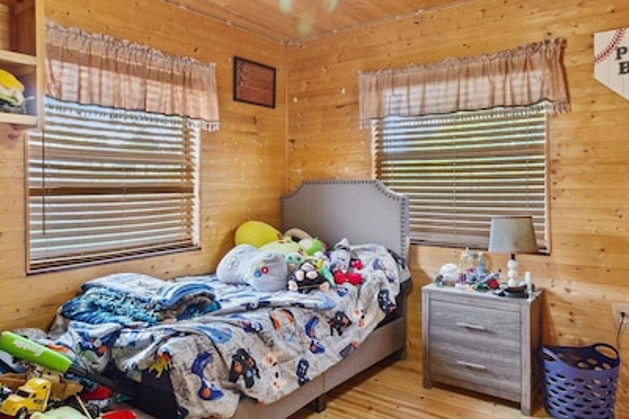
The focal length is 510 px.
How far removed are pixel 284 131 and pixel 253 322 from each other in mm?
2262

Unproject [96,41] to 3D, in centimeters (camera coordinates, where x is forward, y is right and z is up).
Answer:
(281, -123, 94)

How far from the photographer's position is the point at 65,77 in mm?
2671

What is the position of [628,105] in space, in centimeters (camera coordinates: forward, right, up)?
(294, 172, 57)

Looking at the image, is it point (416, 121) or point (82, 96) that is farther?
point (416, 121)

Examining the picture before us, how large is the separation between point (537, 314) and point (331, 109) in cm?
207

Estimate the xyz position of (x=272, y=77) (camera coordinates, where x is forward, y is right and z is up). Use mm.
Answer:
(4115, -347, 1060)

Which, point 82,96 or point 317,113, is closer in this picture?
point 82,96

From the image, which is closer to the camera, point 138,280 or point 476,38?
point 138,280

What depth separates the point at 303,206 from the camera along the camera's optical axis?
406cm

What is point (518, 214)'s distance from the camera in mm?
3310

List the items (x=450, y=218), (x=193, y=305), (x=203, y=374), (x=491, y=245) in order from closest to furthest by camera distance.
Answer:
(x=203, y=374), (x=193, y=305), (x=491, y=245), (x=450, y=218)

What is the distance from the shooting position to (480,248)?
11.3 ft

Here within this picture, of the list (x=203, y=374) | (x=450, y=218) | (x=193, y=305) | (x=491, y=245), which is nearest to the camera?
(x=203, y=374)

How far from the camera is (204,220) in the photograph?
3568 mm

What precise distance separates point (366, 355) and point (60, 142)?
85.9 inches

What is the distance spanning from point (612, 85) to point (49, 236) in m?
3.20

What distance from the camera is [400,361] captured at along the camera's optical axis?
3651 millimetres

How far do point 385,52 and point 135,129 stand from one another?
1866mm

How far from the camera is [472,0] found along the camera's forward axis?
3.39m

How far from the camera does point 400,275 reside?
347 cm

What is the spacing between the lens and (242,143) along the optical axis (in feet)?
12.7

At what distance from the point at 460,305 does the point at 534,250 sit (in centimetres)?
51
